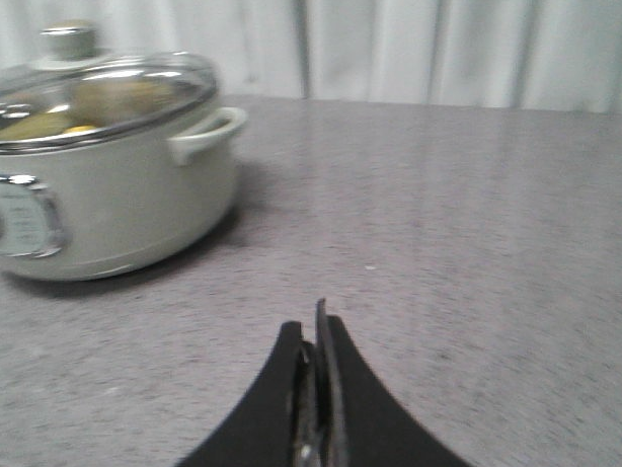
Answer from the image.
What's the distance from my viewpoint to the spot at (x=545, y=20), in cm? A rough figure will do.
That's 64 cm.
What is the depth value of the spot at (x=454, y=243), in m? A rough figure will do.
About 0.46 m.
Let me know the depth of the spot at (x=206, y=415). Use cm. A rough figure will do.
That's 32 cm.
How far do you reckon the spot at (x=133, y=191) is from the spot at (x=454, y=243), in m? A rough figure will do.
0.28 m or so.
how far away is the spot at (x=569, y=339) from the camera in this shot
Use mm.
Estimated at 359 mm.
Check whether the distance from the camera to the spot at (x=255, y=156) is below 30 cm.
no
